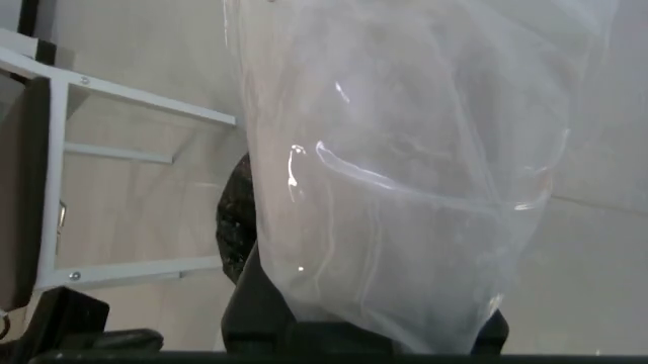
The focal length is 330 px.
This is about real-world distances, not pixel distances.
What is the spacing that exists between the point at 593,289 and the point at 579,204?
11.5 cm

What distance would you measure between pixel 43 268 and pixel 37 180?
0.159 m

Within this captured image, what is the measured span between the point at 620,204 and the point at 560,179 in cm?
7.3

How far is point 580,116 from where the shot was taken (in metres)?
0.447

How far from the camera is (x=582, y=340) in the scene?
0.430m

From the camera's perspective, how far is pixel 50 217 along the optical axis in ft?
1.961

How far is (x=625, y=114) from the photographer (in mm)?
421

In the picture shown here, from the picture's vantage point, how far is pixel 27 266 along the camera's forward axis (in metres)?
0.556

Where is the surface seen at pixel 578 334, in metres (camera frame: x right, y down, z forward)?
(0.342, 0.203, 0.435)

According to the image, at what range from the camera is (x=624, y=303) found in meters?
0.418

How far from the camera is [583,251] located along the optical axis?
1.477 ft

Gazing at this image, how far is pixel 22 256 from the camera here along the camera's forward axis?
553mm

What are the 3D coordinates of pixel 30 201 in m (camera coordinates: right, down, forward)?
(-0.520, 0.034, 0.575)

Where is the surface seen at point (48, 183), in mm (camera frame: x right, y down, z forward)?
(-513, 1, 604)

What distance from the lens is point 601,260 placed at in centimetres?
43.7

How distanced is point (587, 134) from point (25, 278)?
90.5 centimetres

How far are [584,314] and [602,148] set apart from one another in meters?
0.226
